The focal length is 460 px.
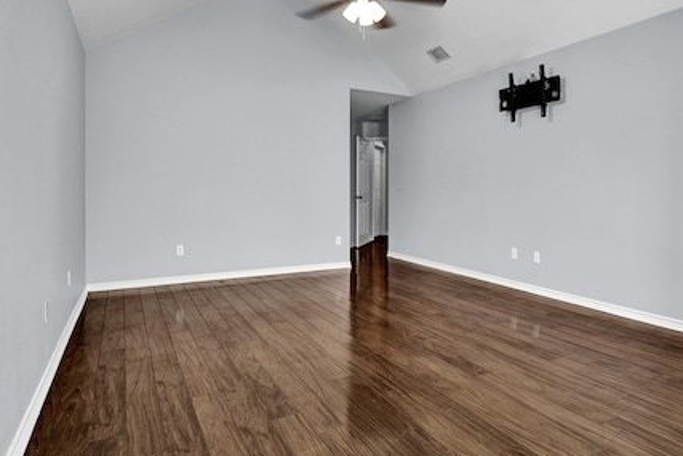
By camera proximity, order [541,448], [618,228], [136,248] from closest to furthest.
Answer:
[541,448]
[618,228]
[136,248]

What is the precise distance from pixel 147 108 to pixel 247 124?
1.05 metres

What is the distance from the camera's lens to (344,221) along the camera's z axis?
20.5 ft

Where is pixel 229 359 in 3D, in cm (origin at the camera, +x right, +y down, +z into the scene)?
(-69, 82, 312)

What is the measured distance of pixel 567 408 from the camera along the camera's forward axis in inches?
88.7

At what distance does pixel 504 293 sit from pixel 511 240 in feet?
1.96

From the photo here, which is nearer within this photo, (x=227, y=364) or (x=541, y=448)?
(x=541, y=448)

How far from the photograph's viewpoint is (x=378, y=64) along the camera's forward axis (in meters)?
6.23

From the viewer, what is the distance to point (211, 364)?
3042mm

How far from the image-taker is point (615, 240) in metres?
3.76

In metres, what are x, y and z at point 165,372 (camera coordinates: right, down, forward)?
(-1.02, 0.84, 2.95)

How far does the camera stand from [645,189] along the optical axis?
137 inches

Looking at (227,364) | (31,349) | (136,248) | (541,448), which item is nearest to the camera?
(541,448)

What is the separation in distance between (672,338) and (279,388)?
9.22 feet

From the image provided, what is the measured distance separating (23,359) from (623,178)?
414 cm

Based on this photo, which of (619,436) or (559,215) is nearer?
(619,436)

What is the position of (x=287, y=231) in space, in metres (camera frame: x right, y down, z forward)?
(-0.65, 0.02, 5.92)

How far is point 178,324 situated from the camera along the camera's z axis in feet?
12.9

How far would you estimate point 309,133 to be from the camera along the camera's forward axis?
5.94 metres

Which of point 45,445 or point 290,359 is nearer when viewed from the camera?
point 45,445

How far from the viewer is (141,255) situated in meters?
5.27

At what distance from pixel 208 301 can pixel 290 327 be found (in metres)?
1.24

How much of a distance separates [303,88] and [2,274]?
4.50m
